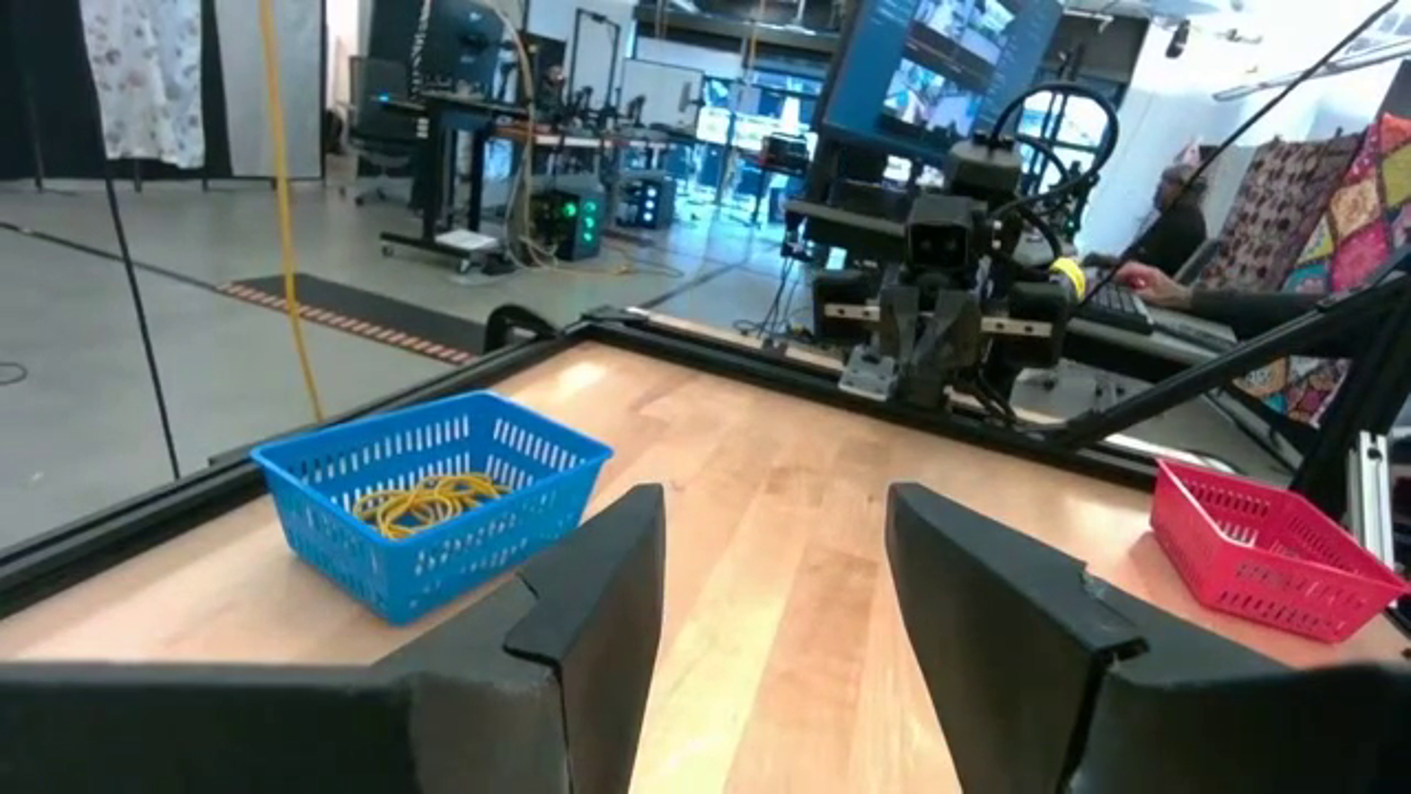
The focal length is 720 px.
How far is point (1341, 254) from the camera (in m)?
3.136
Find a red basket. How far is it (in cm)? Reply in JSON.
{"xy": [1271, 563], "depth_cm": 45.6}
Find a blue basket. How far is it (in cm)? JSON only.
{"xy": [464, 433], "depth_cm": 45.2}
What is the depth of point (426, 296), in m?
3.723
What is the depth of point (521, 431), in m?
0.445
